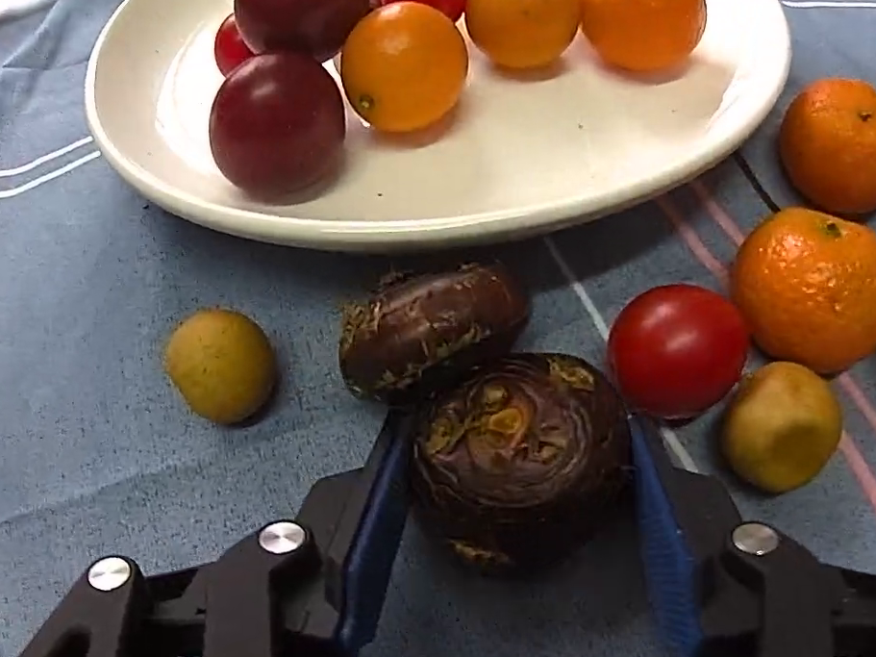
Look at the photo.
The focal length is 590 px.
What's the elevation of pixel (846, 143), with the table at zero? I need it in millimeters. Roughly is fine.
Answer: 25 millimeters.
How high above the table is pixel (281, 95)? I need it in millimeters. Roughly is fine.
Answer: 37 millimeters.
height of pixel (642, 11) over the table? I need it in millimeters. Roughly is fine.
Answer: 33 millimeters.
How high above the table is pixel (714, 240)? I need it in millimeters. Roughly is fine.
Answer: 0 millimeters.
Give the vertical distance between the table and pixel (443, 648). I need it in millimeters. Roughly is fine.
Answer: 0 millimeters.
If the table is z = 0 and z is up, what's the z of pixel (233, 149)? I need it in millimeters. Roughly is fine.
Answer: 29 millimeters.
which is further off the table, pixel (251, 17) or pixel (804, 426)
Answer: Pixel (251, 17).
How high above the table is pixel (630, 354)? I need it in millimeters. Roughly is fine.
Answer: 17 millimeters.
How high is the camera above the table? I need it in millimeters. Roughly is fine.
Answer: 123 millimeters.
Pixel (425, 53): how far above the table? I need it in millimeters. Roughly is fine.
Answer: 33 millimeters.
